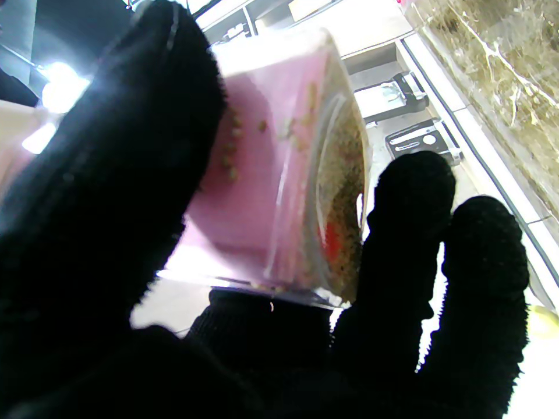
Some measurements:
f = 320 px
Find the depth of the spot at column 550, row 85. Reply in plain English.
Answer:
30.1 cm.
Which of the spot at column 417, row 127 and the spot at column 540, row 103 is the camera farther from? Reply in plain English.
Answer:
the spot at column 417, row 127
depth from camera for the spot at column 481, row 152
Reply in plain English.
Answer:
Estimated at 56.7 cm.
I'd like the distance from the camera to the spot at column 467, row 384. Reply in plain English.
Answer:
I'd estimate 9.1 cm.
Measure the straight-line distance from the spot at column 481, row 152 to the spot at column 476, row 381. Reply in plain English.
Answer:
roughly 58.0 cm
